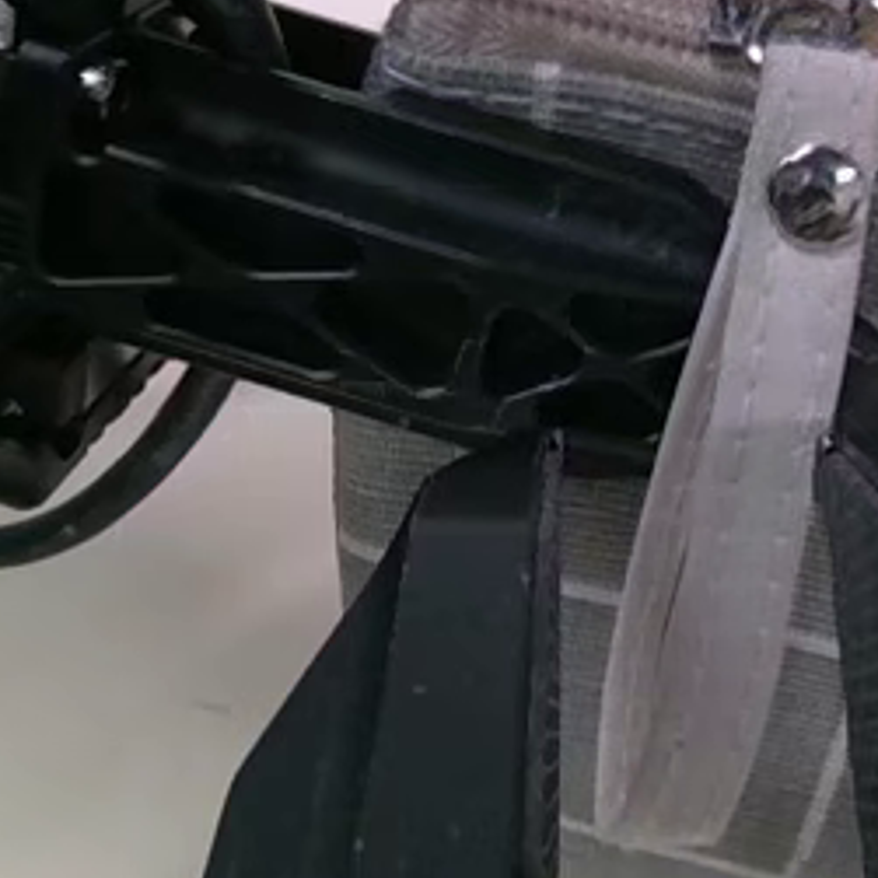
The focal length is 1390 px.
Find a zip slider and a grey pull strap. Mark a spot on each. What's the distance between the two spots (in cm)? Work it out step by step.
Zip slider: pixel (802, 12), depth ~ 10.3 cm
Grey pull strap: pixel (729, 459), depth ~ 10.3 cm
Gap across the image ~ 3.4 cm
Depth gap = 10.3 - 10.3 = 0.0 cm
Distance = sqrt(gap across the image**2 + depth gap**2) = sqrt(3.4**2 + 0.0**2) = 3.4 cm
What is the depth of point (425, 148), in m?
0.11
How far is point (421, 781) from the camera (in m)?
0.06
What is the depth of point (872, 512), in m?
0.09
